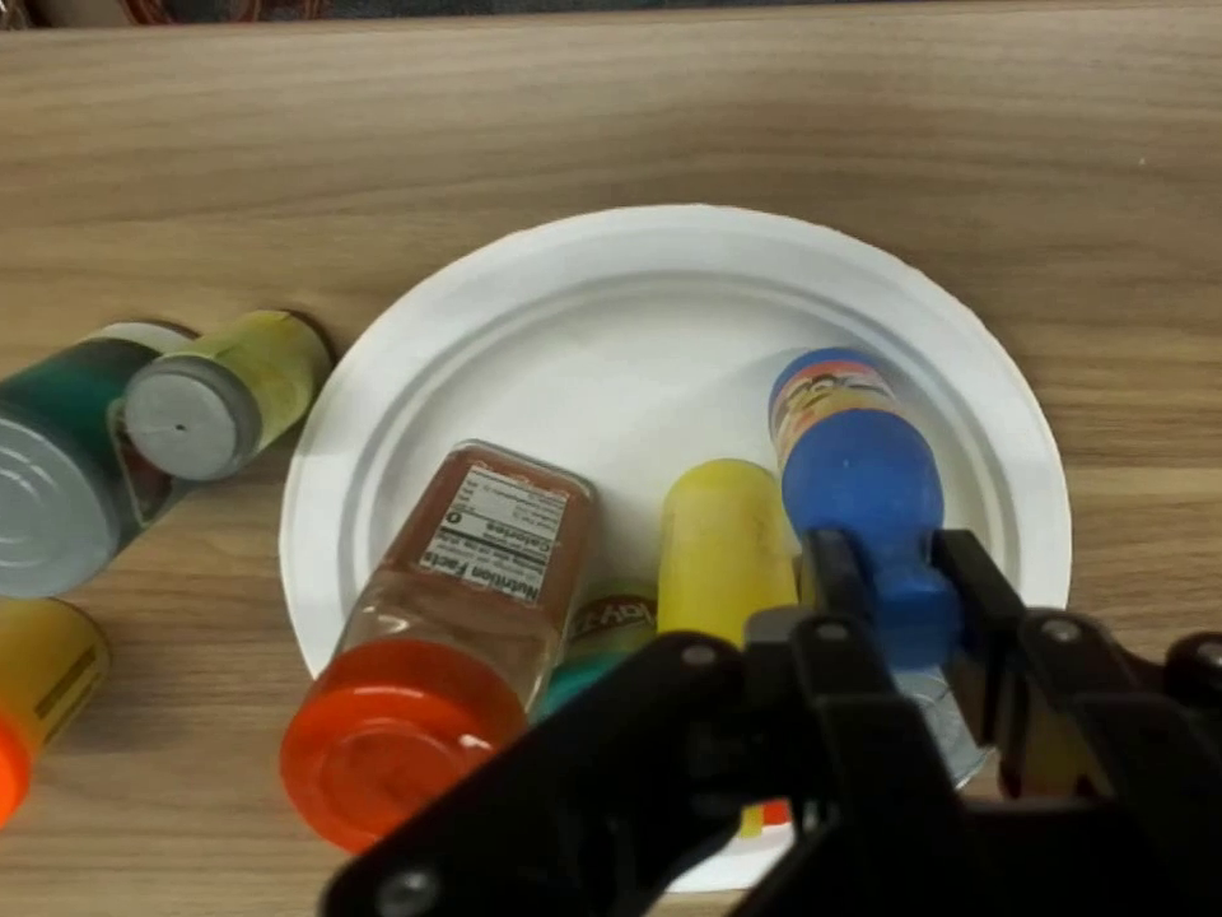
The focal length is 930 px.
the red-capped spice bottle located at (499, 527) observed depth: 223 millimeters
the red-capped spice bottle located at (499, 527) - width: 41 millimeters
